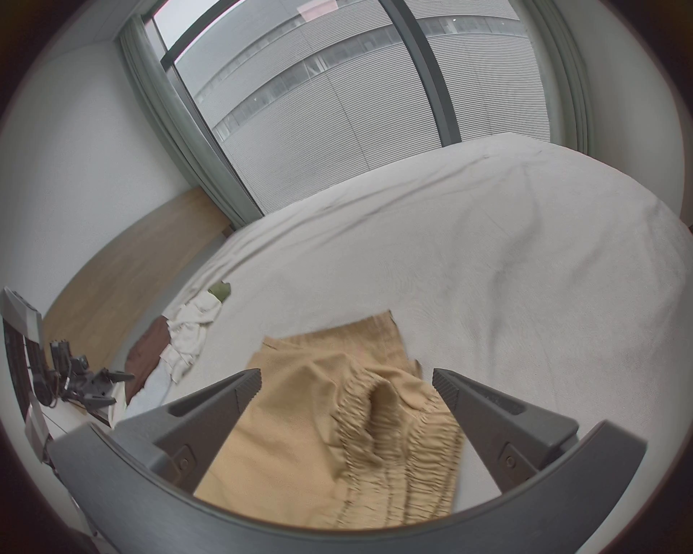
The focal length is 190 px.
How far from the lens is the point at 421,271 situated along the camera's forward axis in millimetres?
248

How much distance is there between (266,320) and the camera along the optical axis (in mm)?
324

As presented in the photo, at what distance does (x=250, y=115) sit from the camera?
88.5cm

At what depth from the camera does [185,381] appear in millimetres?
293

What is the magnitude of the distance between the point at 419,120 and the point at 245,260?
1.19 m

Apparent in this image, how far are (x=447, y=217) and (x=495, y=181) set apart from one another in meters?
0.20

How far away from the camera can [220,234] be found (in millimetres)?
1236

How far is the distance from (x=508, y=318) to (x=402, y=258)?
0.17m

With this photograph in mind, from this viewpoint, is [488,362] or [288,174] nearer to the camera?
[488,362]

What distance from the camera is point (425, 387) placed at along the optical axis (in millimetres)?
135

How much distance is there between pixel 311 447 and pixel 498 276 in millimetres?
263

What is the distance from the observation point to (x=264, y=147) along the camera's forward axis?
1.02 meters

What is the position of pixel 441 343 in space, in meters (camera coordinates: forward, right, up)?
(0.165, 0.093, -0.063)

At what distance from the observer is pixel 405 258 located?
0.28 metres

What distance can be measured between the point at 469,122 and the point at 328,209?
969 mm

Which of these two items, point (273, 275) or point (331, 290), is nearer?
point (331, 290)

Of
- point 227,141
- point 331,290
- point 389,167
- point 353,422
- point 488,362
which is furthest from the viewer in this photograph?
point 227,141

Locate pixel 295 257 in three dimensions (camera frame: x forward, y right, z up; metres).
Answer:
(0.459, -0.126, 0.052)

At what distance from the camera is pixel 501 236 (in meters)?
0.22

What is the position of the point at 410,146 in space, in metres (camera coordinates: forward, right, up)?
(0.949, 0.389, 0.792)

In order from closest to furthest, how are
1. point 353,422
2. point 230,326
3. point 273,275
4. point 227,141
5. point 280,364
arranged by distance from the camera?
point 353,422 < point 280,364 < point 230,326 < point 273,275 < point 227,141

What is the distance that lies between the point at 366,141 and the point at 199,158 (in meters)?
1.10

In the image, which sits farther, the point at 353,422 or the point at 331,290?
the point at 331,290
